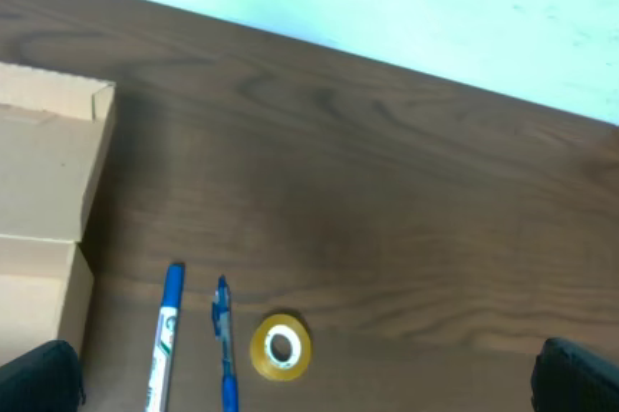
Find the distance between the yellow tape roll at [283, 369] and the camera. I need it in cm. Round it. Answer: ~41cm.
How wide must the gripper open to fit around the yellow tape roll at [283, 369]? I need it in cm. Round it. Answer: ~6cm.
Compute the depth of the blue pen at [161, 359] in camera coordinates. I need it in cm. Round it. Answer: ~39cm.
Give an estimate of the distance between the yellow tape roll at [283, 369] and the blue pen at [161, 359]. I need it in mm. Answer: ~106mm.
